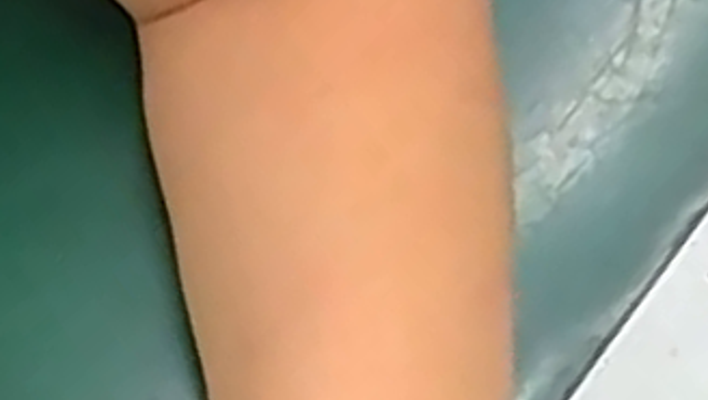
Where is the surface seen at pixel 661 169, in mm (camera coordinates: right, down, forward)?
(78, -8, 372)

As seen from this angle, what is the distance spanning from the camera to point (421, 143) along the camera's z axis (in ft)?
0.985

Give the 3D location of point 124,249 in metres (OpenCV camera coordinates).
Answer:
(-0.056, 0.012, 0.342)

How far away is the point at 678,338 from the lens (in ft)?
1.153

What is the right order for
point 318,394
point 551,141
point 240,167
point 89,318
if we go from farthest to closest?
point 551,141, point 89,318, point 240,167, point 318,394

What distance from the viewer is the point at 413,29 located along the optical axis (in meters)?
0.308

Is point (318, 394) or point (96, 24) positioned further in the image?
point (96, 24)

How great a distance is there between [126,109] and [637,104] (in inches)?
5.23

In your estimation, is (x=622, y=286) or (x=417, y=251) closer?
(x=417, y=251)

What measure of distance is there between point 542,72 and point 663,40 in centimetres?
3.4

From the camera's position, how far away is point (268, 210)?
0.976 ft

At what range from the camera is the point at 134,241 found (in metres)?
0.342

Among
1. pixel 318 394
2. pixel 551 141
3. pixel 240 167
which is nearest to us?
pixel 318 394

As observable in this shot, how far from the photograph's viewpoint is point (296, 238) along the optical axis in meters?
0.288

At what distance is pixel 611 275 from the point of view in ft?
1.177

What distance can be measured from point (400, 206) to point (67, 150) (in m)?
0.098

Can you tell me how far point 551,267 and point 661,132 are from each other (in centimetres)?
4.9

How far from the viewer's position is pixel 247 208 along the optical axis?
0.304 m

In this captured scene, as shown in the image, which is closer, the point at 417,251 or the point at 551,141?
the point at 417,251

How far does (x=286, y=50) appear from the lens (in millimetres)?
304

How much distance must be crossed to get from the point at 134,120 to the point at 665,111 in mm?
138

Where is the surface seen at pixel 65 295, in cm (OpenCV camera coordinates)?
(-6.9, 2.3, 34.0)

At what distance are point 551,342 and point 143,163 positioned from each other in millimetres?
108
